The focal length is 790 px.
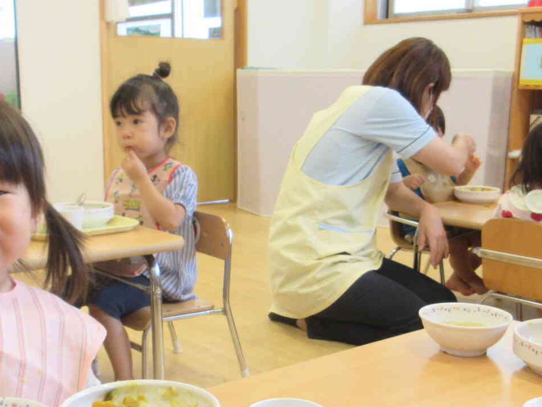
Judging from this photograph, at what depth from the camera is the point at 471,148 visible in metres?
2.98

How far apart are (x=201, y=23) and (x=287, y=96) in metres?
0.94

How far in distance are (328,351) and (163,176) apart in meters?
0.96

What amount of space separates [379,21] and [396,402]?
586 centimetres

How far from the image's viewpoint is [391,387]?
41.8 inches

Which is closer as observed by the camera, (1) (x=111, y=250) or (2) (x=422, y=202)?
(1) (x=111, y=250)

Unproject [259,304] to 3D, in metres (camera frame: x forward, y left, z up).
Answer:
(3.79, 0.06, -0.49)

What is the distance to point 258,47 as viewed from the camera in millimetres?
6413

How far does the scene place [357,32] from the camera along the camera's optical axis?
266 inches

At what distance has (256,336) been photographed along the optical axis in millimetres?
3320

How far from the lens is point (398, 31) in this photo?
6.36m

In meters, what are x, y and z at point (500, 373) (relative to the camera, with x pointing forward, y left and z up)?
(1.13, -0.33, -0.24)

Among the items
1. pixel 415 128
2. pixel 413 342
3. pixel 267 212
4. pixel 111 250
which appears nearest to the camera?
pixel 413 342

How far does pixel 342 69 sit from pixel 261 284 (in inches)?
99.4

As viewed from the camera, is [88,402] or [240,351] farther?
[240,351]

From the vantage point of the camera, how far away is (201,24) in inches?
242

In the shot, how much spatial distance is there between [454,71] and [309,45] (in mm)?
1810

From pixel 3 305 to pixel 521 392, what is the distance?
0.75 meters

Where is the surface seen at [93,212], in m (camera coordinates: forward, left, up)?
(2.26, 0.51, -0.03)

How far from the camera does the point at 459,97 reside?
5.11 m

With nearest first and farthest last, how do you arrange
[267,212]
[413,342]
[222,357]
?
1. [413,342]
2. [222,357]
3. [267,212]

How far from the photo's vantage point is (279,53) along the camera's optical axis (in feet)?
21.5
